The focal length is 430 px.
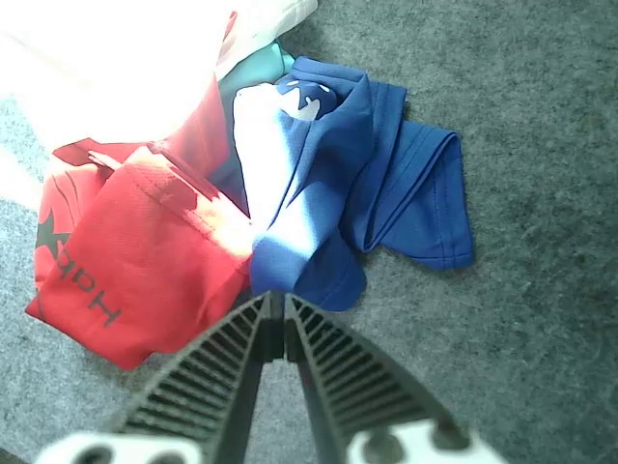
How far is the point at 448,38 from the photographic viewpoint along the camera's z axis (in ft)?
0.963

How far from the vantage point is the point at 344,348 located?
0.104m

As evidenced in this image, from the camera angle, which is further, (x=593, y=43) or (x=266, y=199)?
(x=593, y=43)

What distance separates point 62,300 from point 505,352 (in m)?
0.264

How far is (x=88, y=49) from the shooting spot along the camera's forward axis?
0.617ft

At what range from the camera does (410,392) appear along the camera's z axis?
87mm

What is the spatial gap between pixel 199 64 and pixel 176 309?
0.131m

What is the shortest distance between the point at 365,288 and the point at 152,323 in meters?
0.132

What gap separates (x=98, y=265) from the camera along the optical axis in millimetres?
236

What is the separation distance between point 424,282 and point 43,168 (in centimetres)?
29.1

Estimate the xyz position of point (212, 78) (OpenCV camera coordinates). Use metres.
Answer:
(-0.049, -0.080, 0.226)

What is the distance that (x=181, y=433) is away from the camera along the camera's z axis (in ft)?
0.263

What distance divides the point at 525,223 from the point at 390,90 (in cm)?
12.1

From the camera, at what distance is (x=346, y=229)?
269 mm

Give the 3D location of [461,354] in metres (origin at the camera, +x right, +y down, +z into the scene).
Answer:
(0.096, 0.076, 0.273)

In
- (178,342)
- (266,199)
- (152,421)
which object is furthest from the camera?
(178,342)

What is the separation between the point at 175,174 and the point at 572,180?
23.8 centimetres

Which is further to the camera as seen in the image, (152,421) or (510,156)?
(510,156)

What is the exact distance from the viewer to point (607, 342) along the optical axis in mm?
262

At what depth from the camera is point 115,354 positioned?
248mm

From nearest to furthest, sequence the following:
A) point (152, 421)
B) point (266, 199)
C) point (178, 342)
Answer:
1. point (152, 421)
2. point (266, 199)
3. point (178, 342)

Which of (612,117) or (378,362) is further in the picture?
(612,117)

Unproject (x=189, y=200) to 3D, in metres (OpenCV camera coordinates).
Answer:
(-0.062, -0.017, 0.230)
